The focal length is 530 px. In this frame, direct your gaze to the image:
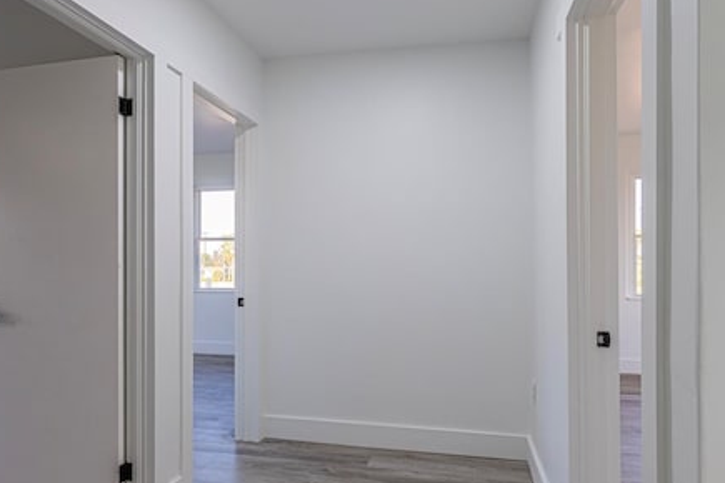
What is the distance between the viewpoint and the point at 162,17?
7.70ft

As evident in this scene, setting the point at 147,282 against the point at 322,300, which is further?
the point at 322,300

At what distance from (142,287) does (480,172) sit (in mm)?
2051

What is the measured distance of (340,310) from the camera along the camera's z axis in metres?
3.40

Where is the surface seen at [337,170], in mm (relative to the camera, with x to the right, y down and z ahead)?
(-170, -452, 3439)

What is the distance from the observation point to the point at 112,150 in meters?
2.19

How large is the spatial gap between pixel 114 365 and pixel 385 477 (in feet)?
5.06

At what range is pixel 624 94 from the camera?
14.4 feet

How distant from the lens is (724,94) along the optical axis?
846mm

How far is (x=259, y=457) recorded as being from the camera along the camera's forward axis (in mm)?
3065

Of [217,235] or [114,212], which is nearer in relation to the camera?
[114,212]

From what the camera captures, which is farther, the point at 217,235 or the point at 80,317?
the point at 217,235

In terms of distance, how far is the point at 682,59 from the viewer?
0.92 meters

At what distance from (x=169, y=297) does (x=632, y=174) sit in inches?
206

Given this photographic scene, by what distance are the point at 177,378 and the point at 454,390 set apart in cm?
167

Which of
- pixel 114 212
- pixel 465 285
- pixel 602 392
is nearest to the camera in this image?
pixel 602 392

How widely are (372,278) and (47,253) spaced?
1841 millimetres

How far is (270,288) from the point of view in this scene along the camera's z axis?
11.5 feet

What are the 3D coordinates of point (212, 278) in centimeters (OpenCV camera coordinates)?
(-189, 47, 652)

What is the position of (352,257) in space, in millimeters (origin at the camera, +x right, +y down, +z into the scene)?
(-72, 105, 3397)

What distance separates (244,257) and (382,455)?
1.50 meters

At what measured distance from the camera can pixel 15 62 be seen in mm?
2389

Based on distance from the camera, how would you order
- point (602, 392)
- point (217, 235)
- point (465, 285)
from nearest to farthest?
point (602, 392) → point (465, 285) → point (217, 235)
